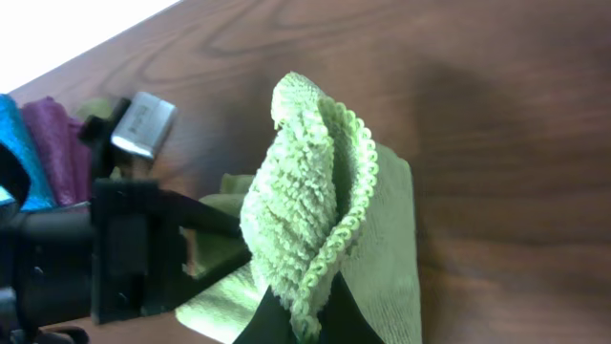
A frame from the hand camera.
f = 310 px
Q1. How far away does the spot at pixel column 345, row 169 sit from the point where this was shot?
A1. ~106 mm

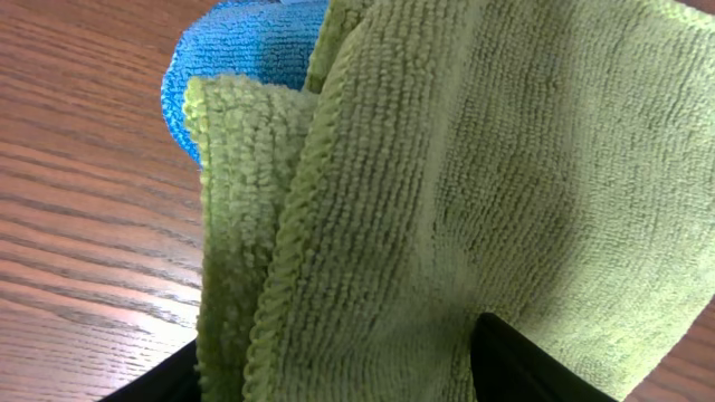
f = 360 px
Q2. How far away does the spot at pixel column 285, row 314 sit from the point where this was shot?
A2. ~64 mm

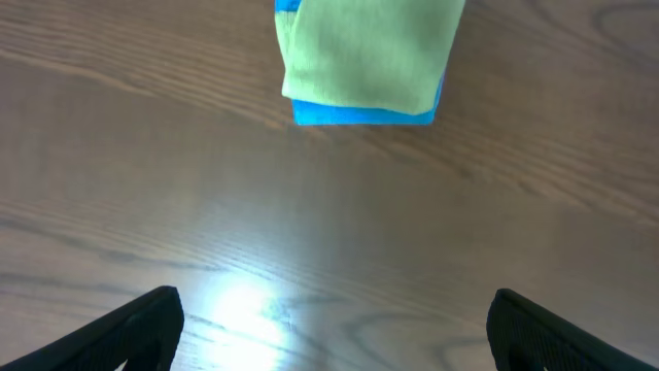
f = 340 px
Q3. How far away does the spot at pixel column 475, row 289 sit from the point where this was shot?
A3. ~419 mm

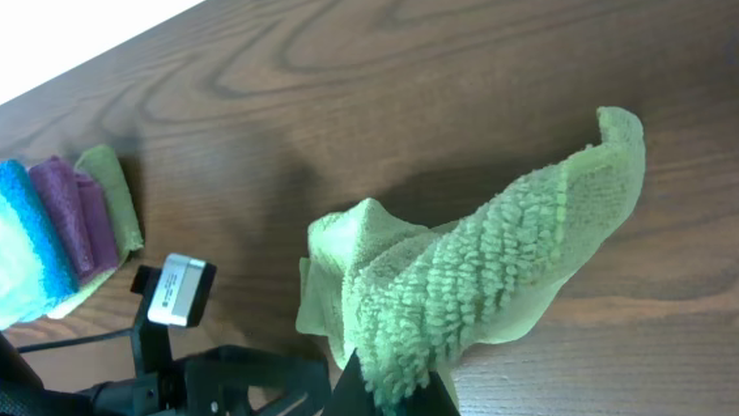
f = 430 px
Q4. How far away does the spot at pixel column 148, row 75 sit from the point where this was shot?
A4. ~493 mm

